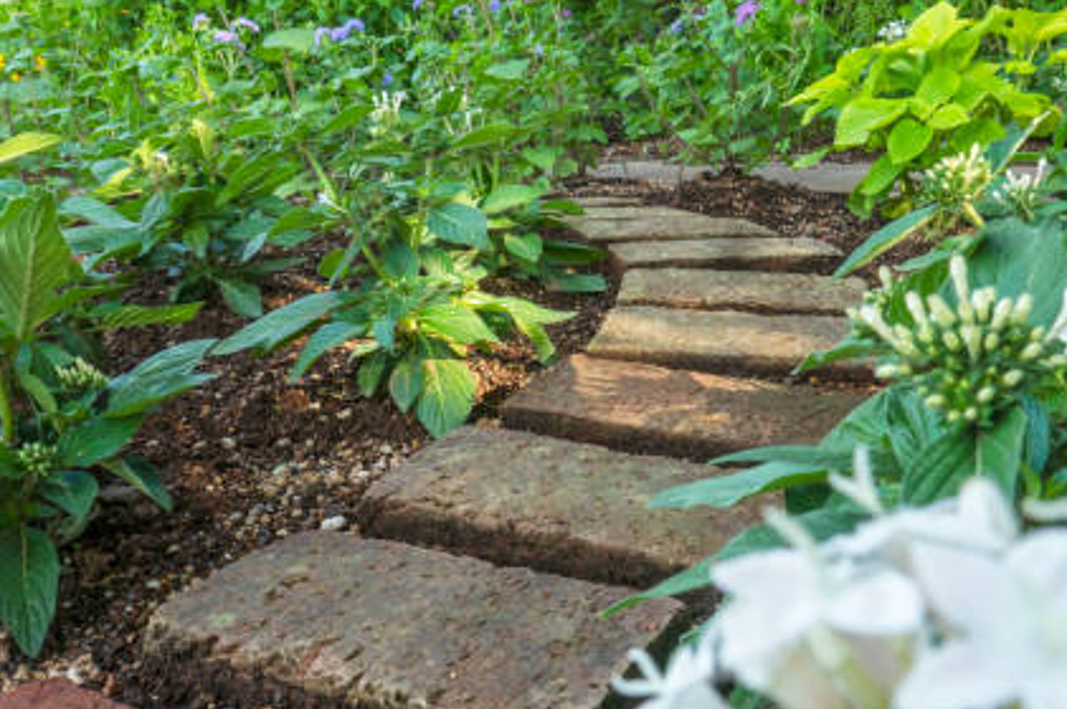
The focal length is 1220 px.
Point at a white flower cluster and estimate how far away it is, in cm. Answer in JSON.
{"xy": [961, 348], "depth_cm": 32.3}
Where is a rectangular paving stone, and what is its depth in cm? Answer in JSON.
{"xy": [421, 639], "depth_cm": 46.7}
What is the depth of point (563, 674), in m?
0.437
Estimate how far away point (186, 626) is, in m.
0.495
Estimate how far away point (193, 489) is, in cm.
62.0
